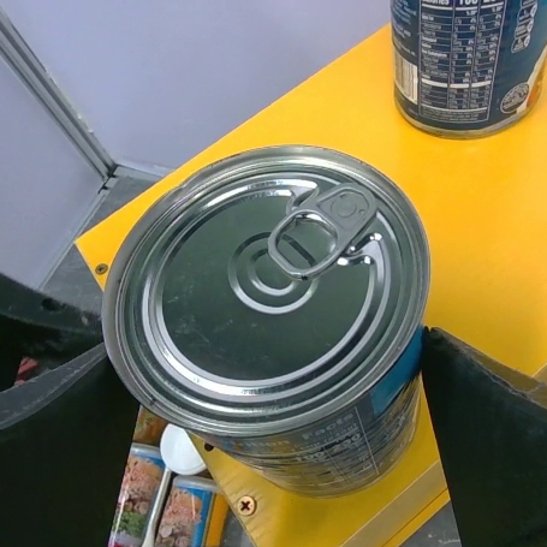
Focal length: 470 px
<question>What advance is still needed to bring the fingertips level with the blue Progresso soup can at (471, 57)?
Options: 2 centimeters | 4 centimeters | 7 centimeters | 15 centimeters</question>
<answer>15 centimeters</answer>
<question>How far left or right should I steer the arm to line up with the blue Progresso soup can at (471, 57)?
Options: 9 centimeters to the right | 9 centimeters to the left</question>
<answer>9 centimeters to the right</answer>
